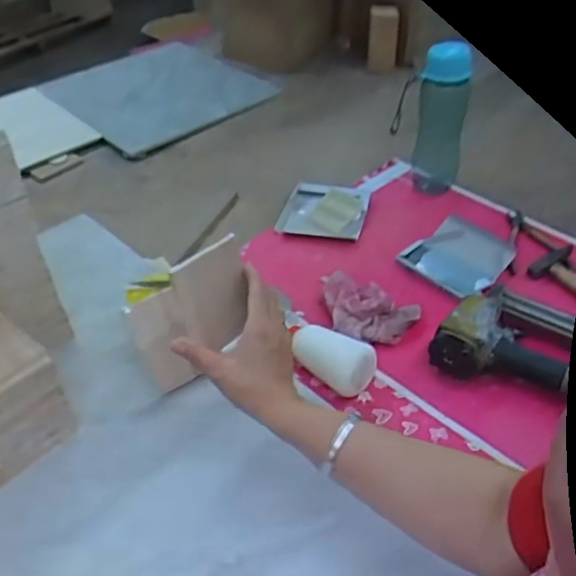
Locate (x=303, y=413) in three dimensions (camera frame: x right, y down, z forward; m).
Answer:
(0.014, 0.115, 0.547)

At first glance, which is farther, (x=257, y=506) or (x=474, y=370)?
(x=474, y=370)

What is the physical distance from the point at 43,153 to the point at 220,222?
19.19 inches

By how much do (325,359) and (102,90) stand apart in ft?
3.132

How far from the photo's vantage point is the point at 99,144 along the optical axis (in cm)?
121.1

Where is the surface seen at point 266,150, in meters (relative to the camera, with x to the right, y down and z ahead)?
(-0.045, -0.280, 1.222)

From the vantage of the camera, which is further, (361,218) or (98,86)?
(98,86)

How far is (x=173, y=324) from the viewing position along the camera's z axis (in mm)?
708

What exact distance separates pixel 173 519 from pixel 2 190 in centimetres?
37.8

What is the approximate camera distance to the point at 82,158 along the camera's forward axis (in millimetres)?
1169

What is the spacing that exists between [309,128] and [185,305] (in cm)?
68.7

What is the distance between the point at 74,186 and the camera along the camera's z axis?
110.5 cm

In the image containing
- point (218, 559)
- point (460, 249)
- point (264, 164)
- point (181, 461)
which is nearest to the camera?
point (218, 559)

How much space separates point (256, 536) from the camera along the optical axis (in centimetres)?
57.1

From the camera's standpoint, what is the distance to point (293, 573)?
0.545 meters

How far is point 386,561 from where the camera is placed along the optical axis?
0.550m

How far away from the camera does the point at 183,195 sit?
104.9 cm

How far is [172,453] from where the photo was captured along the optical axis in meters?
0.647

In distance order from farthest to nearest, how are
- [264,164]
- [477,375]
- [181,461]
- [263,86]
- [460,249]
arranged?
[263,86] > [264,164] > [460,249] > [477,375] > [181,461]

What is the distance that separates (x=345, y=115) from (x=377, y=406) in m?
0.792

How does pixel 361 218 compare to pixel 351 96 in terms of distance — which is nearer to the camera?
pixel 361 218

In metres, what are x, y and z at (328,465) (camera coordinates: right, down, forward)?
(0.036, 0.157, 0.531)

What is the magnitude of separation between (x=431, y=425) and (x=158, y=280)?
0.373 metres
